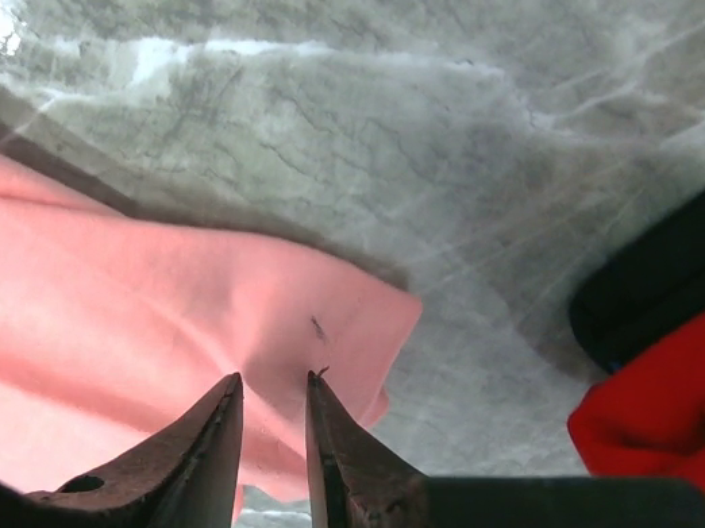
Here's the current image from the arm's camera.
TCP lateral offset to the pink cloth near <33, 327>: left by 6.6 centimeters
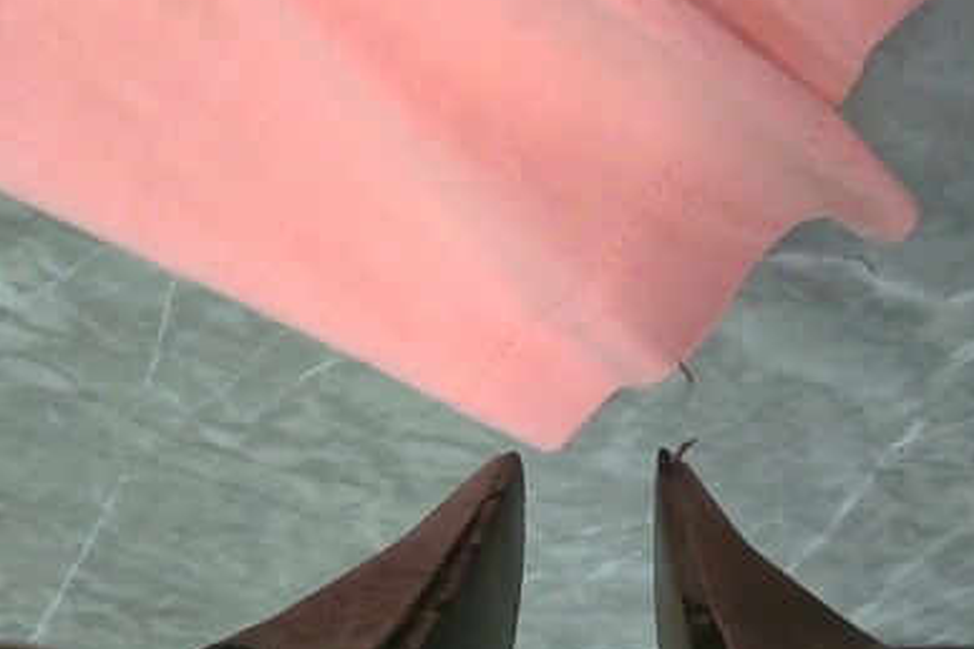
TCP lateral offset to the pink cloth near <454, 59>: left by 2.3 centimeters
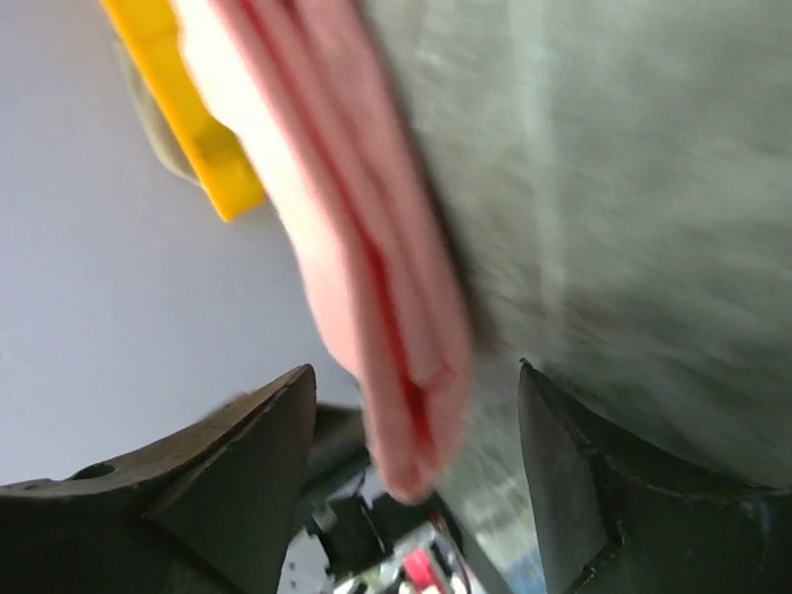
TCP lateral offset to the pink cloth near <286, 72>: left by 3.6 centimeters
